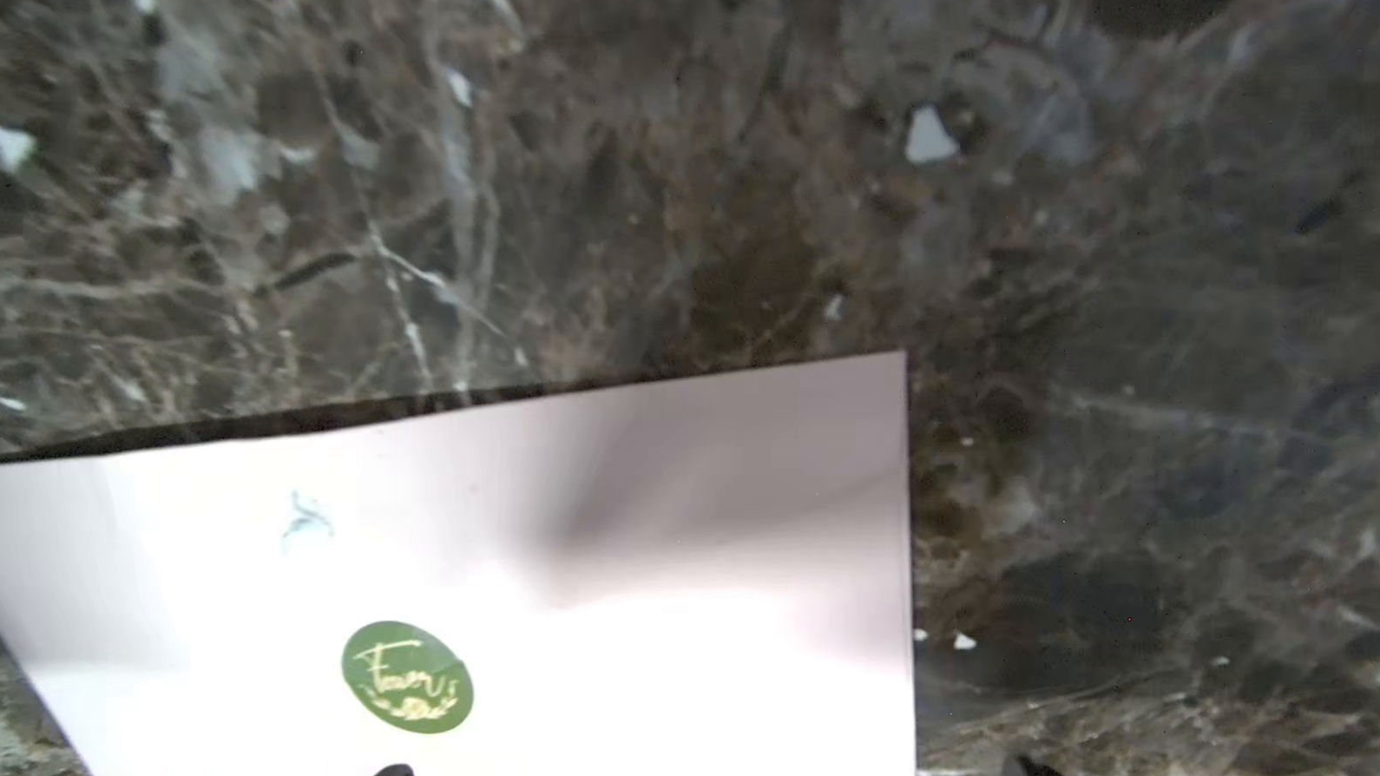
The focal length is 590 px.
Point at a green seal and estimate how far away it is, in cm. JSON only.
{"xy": [401, 669], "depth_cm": 13.3}
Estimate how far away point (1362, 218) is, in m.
0.077
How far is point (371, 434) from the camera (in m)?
0.111
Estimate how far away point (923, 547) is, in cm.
10.3
